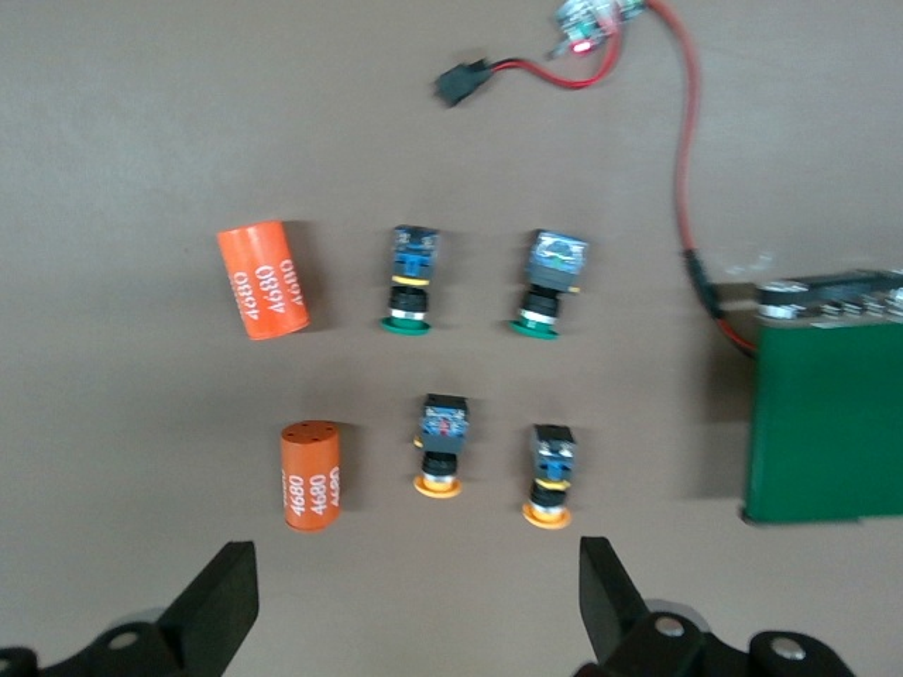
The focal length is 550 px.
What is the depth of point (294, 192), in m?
0.408
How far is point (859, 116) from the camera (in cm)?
38.7
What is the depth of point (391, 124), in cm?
39.4
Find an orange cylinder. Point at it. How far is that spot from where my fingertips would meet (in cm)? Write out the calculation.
Where the fingertips would meet: at (421, 551), depth ≈ 16.4 cm
Orange cylinder: at (256, 250), depth ≈ 38.4 cm
Ahead = object depth − fingertip depth = 38.4 − 16.4 = 22.0 cm
Right of the fingertips ≈ -13.0 cm
Down from the fingertips ≈ -12.9 cm
Distance = √(ahead² + right² + down²) = √(22.0² + (-13.0)² + (-12.9)²) = 28.6 cm
